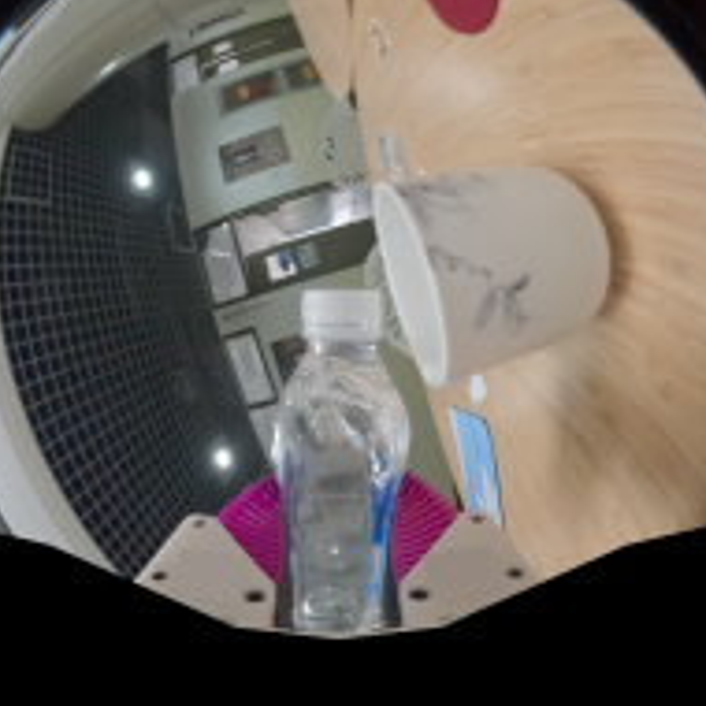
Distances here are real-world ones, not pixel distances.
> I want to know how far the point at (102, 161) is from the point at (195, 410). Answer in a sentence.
That's roughly 2.50 m.
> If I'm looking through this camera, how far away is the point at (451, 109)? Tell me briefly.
Approximately 0.26 m.
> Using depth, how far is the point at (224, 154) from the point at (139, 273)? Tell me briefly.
Estimated: 2.23 m.
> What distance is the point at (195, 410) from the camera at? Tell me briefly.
Looks like 2.78 m.
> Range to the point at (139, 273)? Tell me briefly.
Maybe 2.29 m.
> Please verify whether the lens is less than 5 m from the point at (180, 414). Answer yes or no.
Yes.
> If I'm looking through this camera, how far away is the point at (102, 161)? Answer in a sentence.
I'd estimate 1.72 m.
